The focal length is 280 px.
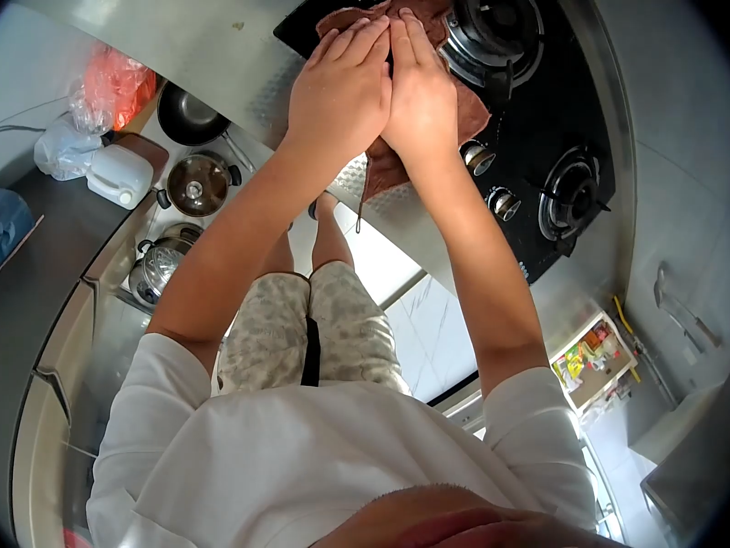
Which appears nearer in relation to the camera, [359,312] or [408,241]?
[408,241]

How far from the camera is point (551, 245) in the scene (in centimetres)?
53.9

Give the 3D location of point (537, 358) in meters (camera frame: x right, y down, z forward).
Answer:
(0.214, 0.104, 0.290)

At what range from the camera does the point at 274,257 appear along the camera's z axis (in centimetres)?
93.5

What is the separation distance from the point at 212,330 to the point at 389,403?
0.658ft

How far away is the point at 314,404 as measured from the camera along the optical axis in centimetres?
23.1

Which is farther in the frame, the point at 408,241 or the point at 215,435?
the point at 408,241

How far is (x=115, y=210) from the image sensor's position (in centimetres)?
60.8

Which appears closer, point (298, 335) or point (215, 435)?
point (215, 435)

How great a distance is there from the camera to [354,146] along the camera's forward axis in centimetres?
23.7

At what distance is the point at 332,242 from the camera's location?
3.176 feet

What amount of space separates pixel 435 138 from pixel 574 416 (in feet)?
1.103

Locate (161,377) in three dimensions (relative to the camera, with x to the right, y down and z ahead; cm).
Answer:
(-18.5, 9.6, 19.5)

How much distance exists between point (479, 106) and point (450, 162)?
0.148 m

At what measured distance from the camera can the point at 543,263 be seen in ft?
1.860

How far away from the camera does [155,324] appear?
0.798 ft

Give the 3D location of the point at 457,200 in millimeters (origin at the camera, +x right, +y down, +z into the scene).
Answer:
(94, -73, 267)

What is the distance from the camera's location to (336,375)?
20.52 inches

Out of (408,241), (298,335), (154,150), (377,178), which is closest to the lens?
(377,178)

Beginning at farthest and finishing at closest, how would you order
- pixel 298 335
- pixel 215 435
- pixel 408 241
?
pixel 298 335
pixel 408 241
pixel 215 435

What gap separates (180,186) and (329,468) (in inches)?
42.79

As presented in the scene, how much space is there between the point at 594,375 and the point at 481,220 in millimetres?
1361

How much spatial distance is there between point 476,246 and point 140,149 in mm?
1178
